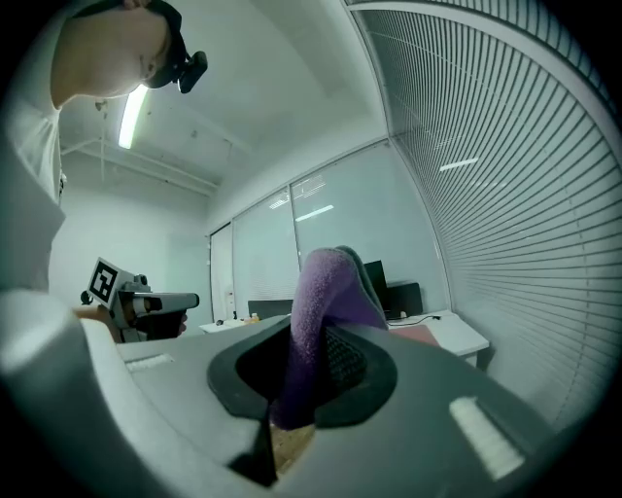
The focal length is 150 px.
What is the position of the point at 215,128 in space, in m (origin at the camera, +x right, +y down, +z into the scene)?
(-1.464, -1.825, 1.714)

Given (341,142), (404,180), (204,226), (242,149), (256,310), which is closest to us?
(404,180)

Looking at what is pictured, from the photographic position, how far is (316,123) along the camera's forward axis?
1814 mm

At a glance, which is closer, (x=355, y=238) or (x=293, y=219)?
(x=355, y=238)

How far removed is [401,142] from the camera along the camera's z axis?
1.111 m

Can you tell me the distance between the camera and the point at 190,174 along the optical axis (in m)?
2.480

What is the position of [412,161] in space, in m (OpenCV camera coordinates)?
(0.935, -0.755, 1.066)

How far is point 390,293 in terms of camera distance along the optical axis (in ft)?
3.568

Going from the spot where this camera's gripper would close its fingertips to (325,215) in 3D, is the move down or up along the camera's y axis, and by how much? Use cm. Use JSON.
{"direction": "up", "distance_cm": 37.8}

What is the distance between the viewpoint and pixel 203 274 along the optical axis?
276.5cm

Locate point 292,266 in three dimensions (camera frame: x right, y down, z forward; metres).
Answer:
(-0.196, 0.238, 1.692)

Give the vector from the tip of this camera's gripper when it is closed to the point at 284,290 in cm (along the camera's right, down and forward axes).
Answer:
(-28.7, 48.1, 159.6)

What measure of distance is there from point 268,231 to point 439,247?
191.9cm

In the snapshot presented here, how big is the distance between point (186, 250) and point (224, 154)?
7.039ft

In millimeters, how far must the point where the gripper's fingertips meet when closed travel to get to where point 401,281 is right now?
1297

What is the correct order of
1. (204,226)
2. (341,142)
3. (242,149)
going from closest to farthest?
(341,142), (242,149), (204,226)

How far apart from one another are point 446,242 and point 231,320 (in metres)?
2.596

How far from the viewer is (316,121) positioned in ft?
5.975

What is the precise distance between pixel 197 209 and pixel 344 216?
3.443 m

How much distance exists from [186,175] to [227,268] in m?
2.234

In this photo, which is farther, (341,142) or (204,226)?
(204,226)

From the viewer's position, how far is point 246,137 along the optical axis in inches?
89.07

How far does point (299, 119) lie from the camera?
2.004 m

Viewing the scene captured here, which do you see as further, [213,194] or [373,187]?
[213,194]

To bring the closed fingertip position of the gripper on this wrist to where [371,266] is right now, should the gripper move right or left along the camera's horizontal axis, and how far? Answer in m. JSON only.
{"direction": "right", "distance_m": 0.487}

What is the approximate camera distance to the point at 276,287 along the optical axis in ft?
5.813

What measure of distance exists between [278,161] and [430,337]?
260.3 cm
